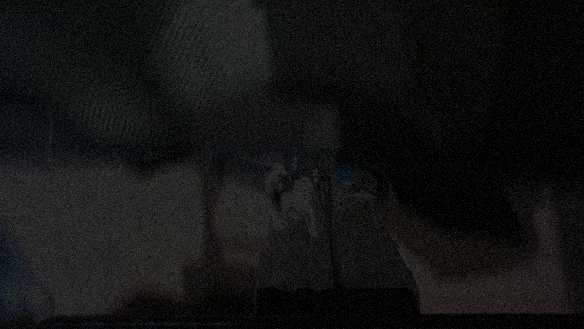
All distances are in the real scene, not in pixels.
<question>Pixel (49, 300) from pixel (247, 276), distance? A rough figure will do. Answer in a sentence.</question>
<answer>The segment joining pixel (49, 300) and pixel (247, 276) has a length of 0.33 m.</answer>
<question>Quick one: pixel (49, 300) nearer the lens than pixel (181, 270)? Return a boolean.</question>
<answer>False</answer>
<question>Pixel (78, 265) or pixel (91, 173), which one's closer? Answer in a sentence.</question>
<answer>Out of pixel (91, 173) and pixel (78, 265), closest to the camera is pixel (91, 173).</answer>
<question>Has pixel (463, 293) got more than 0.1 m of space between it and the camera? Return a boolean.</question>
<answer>True</answer>
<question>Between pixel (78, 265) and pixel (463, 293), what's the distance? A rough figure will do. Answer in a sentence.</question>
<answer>The vector from pixel (78, 265) to pixel (463, 293) has a length of 0.47 m.</answer>
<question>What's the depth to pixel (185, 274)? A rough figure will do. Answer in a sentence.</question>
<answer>Pixel (185, 274) sits 0.36 m from the camera.</answer>
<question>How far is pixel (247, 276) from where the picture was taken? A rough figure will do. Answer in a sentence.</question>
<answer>Pixel (247, 276) lies at roughly 0.33 m from the camera.</answer>
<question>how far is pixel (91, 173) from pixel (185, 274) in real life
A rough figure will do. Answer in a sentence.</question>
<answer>The distance of pixel (185, 274) from pixel (91, 173) is about 0.16 m.</answer>
